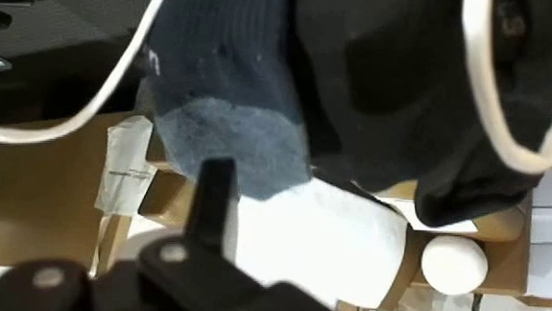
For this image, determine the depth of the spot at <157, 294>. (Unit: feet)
0.4
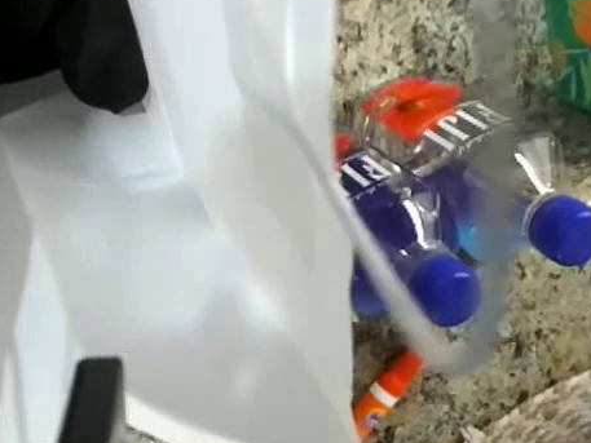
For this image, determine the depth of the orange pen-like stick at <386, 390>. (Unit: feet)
1.6
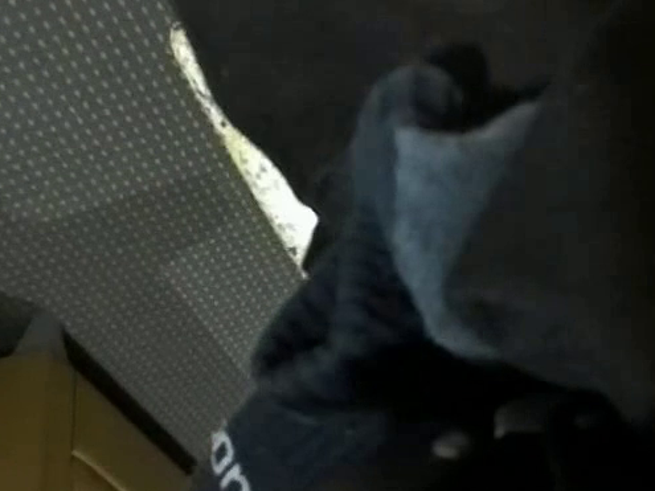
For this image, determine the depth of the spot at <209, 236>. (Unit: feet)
6.0
